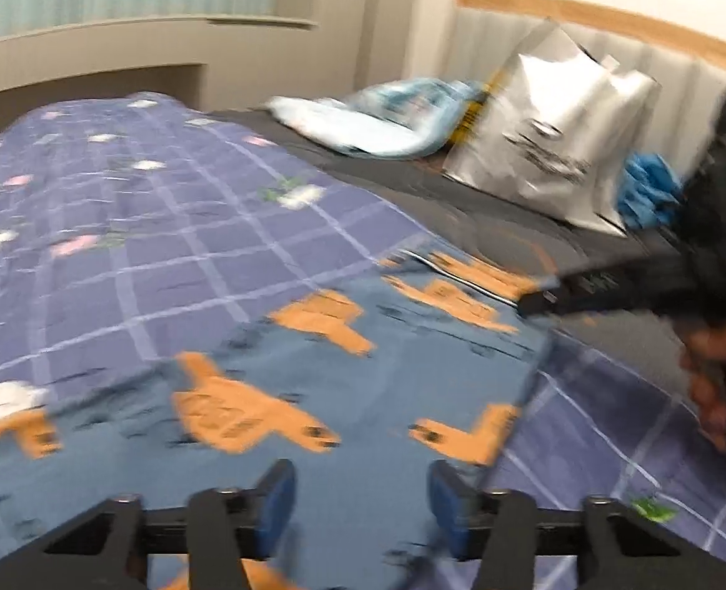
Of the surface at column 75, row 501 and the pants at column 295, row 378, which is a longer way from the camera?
the pants at column 295, row 378

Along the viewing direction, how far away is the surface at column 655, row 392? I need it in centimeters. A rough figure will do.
26 centimeters

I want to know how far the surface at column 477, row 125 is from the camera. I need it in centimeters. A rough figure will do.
81 centimeters

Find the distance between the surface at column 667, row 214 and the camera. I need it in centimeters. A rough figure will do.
87 centimeters

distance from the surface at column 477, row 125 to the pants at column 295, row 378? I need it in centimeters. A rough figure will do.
71 centimeters

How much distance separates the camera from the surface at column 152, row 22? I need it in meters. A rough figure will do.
1.41 meters

